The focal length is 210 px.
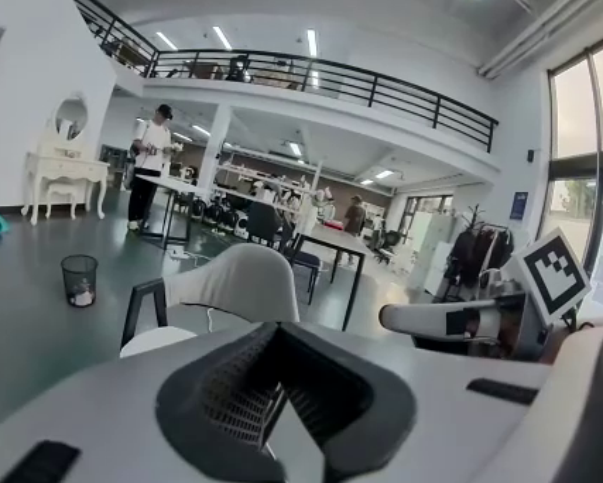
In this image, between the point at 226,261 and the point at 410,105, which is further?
the point at 410,105

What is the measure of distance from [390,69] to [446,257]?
361.1 centimetres

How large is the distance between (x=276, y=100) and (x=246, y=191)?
5.875 ft

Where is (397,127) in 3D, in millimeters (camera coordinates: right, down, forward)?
(1623, -1824, 3108)

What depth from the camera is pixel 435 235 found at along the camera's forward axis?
420.7 cm

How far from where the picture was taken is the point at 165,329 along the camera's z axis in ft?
2.016

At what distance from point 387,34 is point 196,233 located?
532.4cm

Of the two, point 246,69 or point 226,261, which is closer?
point 226,261

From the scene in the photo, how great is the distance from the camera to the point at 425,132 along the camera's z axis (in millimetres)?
3038

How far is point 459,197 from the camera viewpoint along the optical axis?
4077mm

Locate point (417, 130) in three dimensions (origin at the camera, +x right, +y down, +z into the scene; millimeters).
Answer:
(1949, -1764, 3055)

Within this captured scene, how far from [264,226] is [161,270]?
46.15 inches

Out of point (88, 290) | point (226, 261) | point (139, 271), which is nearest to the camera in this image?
point (226, 261)

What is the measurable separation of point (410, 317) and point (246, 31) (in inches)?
288.14

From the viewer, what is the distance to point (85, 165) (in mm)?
1668

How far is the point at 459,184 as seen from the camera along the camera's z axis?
4.149 metres

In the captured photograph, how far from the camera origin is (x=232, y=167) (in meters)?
3.683

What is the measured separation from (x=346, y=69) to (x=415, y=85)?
1.323 meters

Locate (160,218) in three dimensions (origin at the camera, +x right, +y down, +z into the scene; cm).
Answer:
(-229.5, -34.7, 301.0)

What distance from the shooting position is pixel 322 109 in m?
3.259

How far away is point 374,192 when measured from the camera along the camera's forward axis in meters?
6.043

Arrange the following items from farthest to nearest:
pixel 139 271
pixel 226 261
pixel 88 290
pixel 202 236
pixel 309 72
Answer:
pixel 309 72, pixel 202 236, pixel 139 271, pixel 88 290, pixel 226 261

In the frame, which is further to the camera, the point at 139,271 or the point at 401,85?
the point at 401,85
